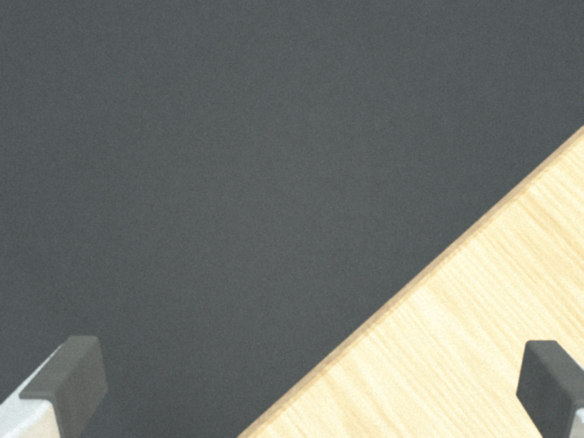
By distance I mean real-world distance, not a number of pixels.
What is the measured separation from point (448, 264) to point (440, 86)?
1.18 metres

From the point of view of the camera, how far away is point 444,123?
48.95 inches

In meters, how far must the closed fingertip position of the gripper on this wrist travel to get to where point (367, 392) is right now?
0.11

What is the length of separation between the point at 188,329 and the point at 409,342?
0.93m

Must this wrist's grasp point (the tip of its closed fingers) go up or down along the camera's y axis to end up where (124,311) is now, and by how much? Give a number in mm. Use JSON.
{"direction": "down", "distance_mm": 191}

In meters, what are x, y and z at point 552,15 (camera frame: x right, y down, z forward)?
(0.811, -0.634, 1.357)

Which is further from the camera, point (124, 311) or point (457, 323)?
point (124, 311)

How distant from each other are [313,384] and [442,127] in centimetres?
116.6

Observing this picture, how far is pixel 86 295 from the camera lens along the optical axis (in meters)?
1.07

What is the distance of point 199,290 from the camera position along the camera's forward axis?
3.576 ft

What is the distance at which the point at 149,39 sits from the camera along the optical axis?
125.6 centimetres

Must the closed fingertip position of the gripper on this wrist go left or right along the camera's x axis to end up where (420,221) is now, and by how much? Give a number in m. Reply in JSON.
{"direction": "right", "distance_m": 0.340}

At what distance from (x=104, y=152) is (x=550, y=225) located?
1.15 meters

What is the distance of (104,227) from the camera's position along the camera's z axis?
1115 millimetres

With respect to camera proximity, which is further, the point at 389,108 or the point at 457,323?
the point at 389,108

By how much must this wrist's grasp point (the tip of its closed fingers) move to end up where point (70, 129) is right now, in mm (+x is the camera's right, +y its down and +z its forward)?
(-599, -278, 1066)

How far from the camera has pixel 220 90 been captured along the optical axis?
1.23 m

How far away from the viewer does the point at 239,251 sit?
1.12 meters

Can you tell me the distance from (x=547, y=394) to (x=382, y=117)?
120.6 centimetres

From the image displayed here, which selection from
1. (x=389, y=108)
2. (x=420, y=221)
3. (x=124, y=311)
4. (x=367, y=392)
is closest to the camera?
(x=367, y=392)

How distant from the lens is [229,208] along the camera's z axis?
1.15 meters

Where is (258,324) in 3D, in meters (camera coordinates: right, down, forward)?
(-0.083, 0.261, 1.078)

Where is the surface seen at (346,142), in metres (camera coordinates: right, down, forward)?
(0.152, -0.213, 1.212)

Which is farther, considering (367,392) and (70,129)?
(70,129)

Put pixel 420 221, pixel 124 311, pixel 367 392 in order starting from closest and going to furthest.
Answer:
1. pixel 367 392
2. pixel 124 311
3. pixel 420 221

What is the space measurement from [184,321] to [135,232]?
0.26 metres

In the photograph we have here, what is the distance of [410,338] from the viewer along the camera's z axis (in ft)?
0.70
